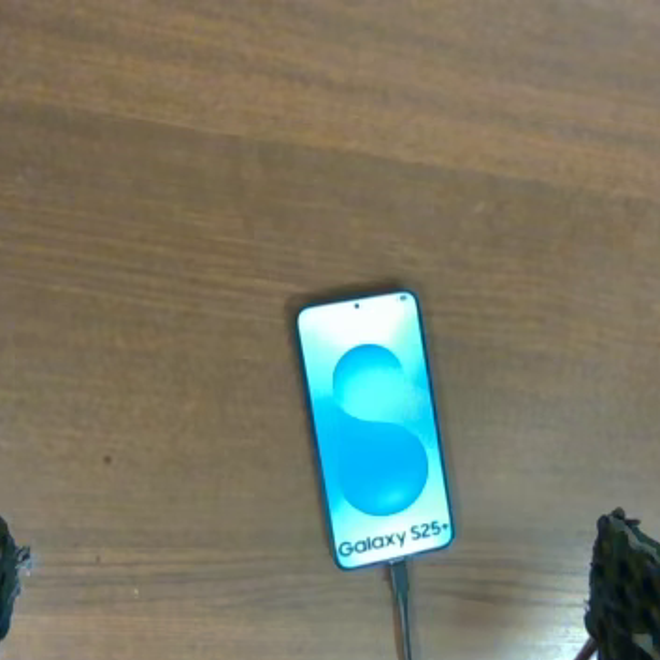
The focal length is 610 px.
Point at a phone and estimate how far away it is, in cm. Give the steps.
Pixel: (361, 344)
Edge pixels: (354, 297), (396, 557)
Span in the image = √((396 − 354)² + (557 − 297)²) = 263 px
Actual span ≈ 15.8 cm
Distance from the camera = focal length × actual span ÷ span in the image = 610 × 15.8 ÷ 263 = 36.6 cm
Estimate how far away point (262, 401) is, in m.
0.358
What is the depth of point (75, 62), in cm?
33.8
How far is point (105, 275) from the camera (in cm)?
34.2
